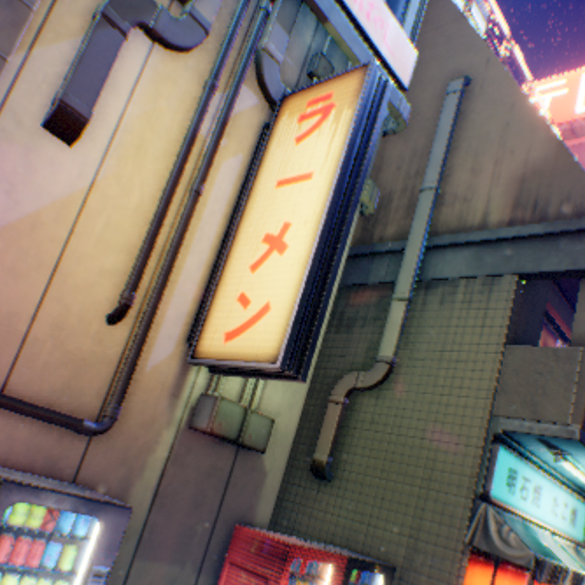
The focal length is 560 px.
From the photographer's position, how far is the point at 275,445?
7.01 metres

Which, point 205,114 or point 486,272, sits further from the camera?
point 486,272

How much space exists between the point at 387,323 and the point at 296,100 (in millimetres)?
3903

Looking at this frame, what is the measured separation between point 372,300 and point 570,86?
33809mm

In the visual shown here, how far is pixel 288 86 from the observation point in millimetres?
7486

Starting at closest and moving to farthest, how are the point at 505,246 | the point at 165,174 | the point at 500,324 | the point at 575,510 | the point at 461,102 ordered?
the point at 165,174 < the point at 500,324 < the point at 505,246 < the point at 575,510 < the point at 461,102

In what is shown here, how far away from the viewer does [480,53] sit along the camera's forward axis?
36.1ft

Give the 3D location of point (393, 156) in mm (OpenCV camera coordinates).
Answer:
(1982, -2588, 11302)

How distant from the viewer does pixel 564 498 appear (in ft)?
30.2

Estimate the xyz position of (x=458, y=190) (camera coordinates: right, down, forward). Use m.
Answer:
(2.84, -1.70, 9.80)

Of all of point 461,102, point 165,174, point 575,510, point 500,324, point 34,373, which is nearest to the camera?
point 34,373

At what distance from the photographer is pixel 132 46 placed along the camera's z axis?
5.89 m

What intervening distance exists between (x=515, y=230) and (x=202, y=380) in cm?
528

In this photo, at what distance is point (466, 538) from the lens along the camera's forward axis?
22.7ft

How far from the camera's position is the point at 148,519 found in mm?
5646

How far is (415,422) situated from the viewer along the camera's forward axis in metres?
8.18

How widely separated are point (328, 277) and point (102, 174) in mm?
2383

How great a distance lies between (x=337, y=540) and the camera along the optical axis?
8094 mm

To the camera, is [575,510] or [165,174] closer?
[165,174]

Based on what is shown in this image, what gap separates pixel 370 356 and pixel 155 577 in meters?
4.99

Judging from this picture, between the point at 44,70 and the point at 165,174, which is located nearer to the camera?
the point at 44,70

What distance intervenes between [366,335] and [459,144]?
381 cm

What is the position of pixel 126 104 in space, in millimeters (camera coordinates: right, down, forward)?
(-1628, -1820, 5801)
